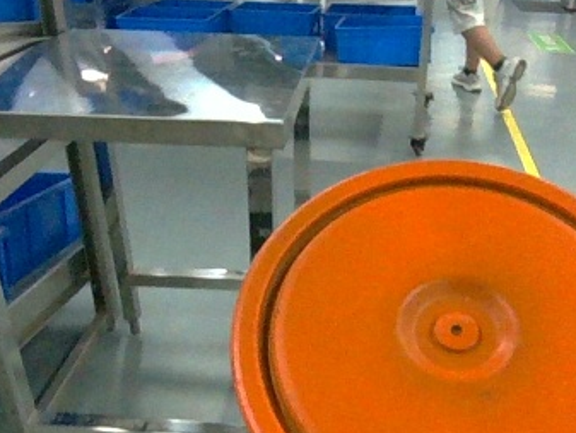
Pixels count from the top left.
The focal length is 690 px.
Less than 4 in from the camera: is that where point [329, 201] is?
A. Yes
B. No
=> A
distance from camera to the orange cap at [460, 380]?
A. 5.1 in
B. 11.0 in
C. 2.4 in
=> C
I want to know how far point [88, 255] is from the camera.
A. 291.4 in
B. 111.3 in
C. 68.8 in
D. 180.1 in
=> C
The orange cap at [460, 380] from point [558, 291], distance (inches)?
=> 0.5 in
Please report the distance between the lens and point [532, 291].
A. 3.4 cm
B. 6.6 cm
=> B
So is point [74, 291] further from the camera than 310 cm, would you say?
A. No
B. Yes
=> A
